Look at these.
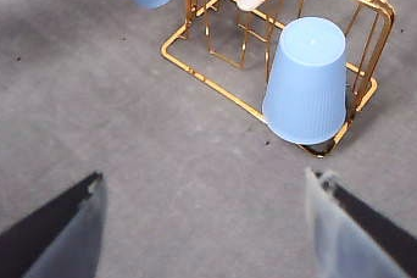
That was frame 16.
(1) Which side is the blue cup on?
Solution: Right
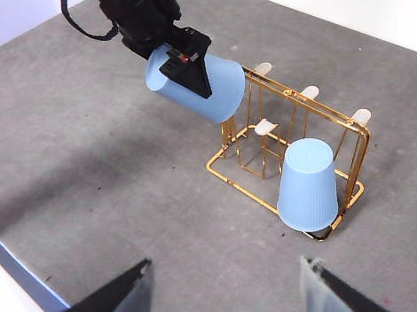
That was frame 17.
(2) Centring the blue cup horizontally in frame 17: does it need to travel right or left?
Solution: Left
